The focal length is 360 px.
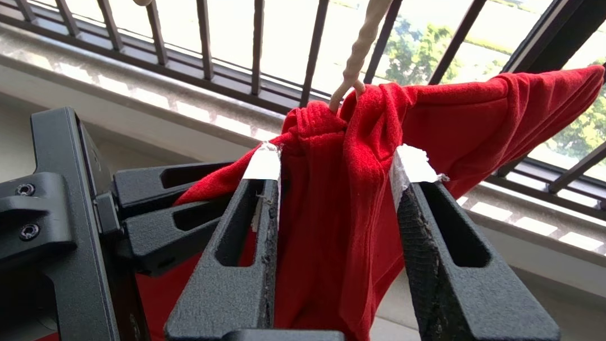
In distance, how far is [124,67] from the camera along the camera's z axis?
1.00 metres

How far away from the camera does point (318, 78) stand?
0.87 metres

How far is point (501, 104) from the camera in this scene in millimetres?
144

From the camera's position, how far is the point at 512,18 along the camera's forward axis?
0.66 m

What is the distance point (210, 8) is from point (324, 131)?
2.623 ft

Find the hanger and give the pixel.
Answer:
(365,38)

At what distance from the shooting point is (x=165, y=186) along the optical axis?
164 millimetres

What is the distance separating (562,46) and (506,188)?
1.362 ft

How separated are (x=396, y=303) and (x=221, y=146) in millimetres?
652

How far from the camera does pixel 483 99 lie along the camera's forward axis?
143 millimetres

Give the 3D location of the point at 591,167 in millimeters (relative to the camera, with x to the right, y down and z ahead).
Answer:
(685, -7, 848)

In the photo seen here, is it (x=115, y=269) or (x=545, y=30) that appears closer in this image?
(x=115, y=269)

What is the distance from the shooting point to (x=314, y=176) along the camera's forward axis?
127mm

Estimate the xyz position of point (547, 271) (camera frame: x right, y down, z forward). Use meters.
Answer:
(0.688, 0.282, 1.008)

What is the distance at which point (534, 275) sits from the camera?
3.441 feet

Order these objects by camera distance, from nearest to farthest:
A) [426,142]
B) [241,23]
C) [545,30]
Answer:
[426,142], [545,30], [241,23]

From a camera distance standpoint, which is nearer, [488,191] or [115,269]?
[115,269]

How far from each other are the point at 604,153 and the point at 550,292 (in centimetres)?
53.6
